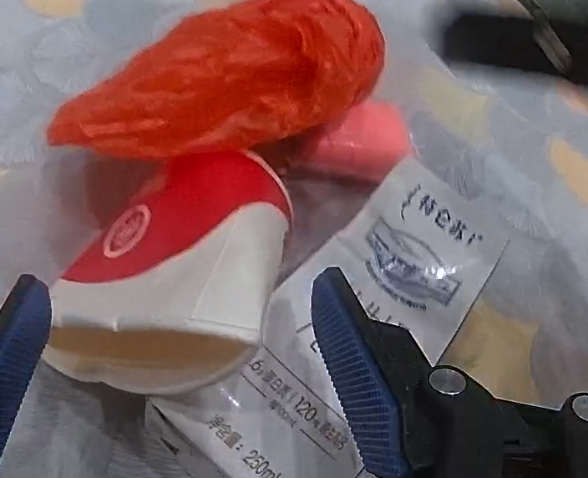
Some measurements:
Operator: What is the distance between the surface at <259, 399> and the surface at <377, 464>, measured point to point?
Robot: 5.1 centimeters
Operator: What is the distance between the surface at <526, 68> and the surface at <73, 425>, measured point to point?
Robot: 16.1 centimeters
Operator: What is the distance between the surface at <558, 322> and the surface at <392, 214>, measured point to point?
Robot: 11.3 centimeters
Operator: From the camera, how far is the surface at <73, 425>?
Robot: 14.5 centimeters
